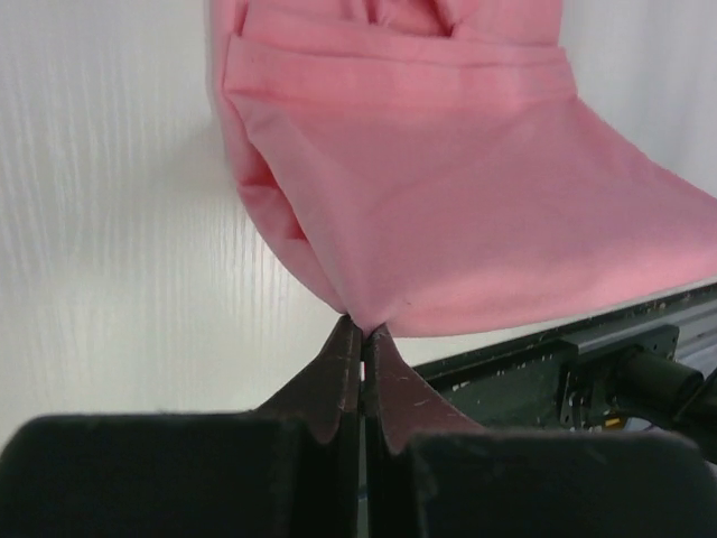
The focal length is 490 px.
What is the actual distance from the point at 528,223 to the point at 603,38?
0.23 meters

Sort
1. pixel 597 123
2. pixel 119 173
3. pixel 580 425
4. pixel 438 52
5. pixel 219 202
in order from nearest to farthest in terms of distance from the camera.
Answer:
1. pixel 119 173
2. pixel 219 202
3. pixel 438 52
4. pixel 597 123
5. pixel 580 425

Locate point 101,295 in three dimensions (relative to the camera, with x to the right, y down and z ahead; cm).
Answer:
(-11.1, 1.1, 20.8)

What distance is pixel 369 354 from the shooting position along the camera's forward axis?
0.367ft

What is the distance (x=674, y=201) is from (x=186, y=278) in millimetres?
235

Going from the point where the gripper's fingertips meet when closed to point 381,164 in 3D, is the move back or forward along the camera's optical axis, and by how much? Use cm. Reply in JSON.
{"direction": "forward", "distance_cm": 6.7}

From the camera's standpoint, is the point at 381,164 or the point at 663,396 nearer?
the point at 381,164

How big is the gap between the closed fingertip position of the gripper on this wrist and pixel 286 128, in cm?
9.7

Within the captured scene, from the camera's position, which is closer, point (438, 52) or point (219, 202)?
point (219, 202)

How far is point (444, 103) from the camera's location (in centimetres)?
26.5

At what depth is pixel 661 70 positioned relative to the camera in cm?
38.9

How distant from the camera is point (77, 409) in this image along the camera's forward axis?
215 mm

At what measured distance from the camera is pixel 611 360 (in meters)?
0.45

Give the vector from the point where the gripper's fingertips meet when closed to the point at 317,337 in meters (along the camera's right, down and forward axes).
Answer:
(-0.024, 0.020, 0.126)

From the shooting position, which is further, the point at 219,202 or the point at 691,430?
the point at 691,430

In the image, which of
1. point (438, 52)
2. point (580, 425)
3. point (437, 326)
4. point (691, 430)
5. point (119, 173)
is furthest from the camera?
point (580, 425)

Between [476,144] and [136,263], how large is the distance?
0.582 ft

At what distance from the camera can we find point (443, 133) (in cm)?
25.5

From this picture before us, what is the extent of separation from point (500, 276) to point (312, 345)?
0.14 meters

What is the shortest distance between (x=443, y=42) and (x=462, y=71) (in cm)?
2.1

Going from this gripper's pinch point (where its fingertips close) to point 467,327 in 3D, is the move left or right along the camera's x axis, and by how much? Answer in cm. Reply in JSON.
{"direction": "right", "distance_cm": 3.5}

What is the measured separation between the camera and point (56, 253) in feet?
0.64

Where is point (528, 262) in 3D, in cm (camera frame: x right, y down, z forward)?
(6.0, -0.2, 17.1)

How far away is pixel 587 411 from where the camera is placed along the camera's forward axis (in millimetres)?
451

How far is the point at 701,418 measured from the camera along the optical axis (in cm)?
38.7

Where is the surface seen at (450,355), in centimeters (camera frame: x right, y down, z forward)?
(6.6, 6.2, 34.5)

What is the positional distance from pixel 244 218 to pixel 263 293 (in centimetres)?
4.1
